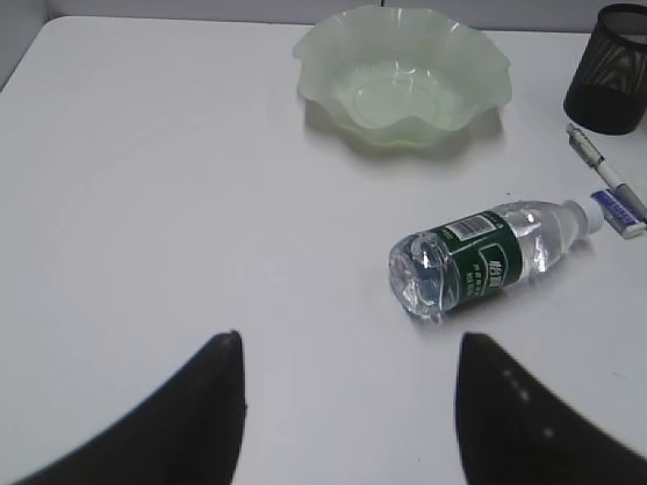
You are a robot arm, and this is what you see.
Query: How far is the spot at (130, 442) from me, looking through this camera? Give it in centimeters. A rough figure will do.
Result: It's roughly 8 centimeters from the lens.
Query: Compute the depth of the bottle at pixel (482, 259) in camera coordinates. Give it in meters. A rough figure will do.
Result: That's 0.39 meters.
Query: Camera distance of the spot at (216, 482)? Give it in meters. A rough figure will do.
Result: 0.10 meters from the camera.
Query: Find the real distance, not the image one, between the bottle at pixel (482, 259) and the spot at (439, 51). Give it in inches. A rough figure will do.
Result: The distance is about 13 inches.
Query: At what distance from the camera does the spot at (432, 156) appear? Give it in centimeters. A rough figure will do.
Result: It's 54 centimeters away.
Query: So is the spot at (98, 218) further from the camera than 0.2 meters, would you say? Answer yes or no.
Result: yes
